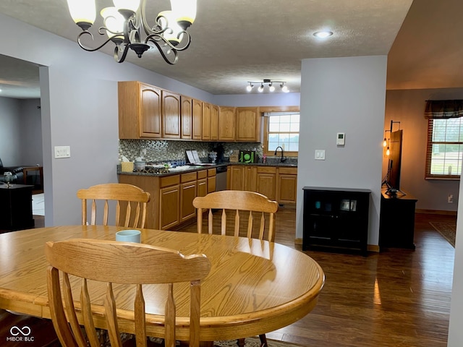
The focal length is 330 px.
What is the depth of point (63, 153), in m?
3.336
